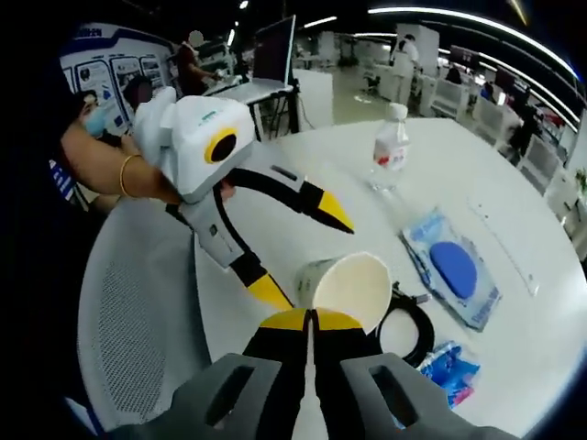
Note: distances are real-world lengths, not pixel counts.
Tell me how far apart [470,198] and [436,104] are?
2.672 meters

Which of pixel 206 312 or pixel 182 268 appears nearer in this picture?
pixel 206 312

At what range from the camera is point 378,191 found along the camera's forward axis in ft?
1.220

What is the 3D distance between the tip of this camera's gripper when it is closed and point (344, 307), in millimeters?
22

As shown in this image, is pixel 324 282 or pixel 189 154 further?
pixel 324 282

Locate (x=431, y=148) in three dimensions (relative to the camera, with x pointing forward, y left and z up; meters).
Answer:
(0.487, -0.395, 0.234)

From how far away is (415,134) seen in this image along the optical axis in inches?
21.78

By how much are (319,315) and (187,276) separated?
283 millimetres

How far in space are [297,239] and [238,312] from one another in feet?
0.478

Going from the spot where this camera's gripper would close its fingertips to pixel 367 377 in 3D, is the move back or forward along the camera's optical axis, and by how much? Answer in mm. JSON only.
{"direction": "back", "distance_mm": 83}

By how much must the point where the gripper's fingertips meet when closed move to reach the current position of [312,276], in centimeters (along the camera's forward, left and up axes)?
(2.2, 0.6, 1.3)

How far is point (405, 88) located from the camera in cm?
238.3

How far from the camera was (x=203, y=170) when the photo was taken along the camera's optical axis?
113 millimetres

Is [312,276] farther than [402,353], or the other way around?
[402,353]

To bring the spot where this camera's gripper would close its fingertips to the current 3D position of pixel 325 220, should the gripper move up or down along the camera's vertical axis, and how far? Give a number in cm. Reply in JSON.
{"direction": "up", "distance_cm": 5.8}

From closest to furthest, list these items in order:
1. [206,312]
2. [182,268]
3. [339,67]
[206,312] → [182,268] → [339,67]

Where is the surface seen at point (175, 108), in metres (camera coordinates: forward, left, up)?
(0.088, 0.085, 0.074)

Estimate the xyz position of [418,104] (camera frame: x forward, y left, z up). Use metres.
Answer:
(2.517, -1.983, 2.101)

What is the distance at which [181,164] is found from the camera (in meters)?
0.096

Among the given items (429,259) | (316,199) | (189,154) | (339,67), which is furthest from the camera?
(339,67)

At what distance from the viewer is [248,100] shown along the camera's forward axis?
0.440 m

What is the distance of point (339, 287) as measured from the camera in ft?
0.450

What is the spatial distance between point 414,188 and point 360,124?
0.353 metres

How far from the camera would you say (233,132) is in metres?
0.108

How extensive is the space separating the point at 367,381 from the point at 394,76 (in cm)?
377.3

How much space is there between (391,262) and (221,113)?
28.2cm

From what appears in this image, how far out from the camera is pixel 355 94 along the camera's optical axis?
3.414 meters
